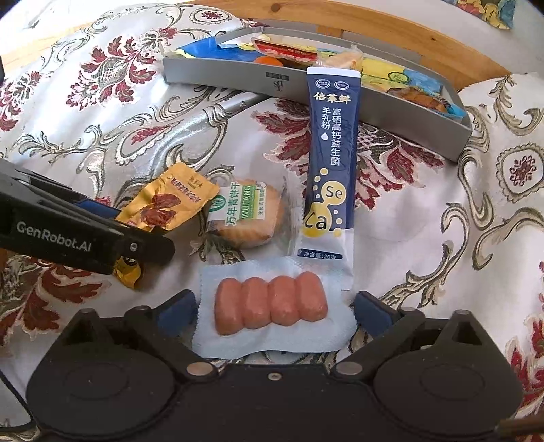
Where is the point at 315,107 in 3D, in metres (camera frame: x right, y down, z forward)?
(0.030, -0.097, 0.174)

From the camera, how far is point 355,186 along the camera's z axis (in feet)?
0.53

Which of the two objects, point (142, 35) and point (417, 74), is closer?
point (142, 35)

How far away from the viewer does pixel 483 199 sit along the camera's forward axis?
0.16m

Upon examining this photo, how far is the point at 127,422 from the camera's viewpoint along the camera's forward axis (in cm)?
3.3

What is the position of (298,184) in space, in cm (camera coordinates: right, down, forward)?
(1.7, -3.7, 18.4)

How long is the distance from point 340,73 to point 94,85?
1.084 feet

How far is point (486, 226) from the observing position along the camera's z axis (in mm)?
150

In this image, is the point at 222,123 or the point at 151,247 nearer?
the point at 151,247

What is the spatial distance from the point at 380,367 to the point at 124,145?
25.8 cm

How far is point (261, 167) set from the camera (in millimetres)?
190

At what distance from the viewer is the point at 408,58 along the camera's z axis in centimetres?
30.9

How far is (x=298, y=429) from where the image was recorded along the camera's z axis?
0.04 m

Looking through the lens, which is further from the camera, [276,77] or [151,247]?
[276,77]

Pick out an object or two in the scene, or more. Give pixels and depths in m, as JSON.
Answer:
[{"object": "patterned cloth", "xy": [102, 112], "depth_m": 0.240}]

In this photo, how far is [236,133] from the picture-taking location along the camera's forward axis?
0.20 metres

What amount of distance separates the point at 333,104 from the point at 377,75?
225 millimetres

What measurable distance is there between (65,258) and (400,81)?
0.44 metres
